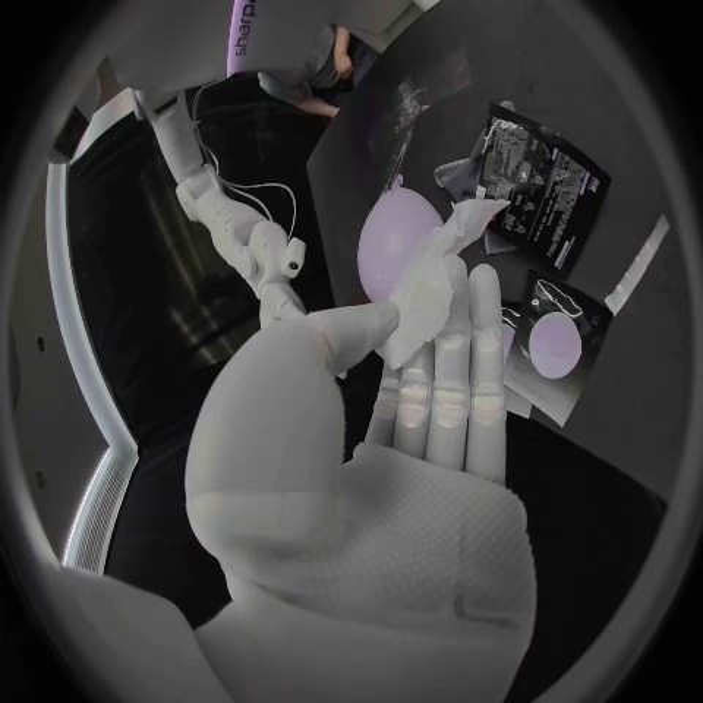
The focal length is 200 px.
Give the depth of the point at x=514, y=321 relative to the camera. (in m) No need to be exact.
0.25 m from the camera.
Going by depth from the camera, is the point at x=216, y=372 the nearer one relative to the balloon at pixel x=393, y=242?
no
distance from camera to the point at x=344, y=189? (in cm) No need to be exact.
Estimated at 51 cm.
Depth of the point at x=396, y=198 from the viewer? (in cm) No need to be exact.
I'd estimate 26 cm.
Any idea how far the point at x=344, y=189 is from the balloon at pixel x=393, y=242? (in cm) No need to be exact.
Around 38 cm.
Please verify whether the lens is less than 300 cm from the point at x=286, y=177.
yes
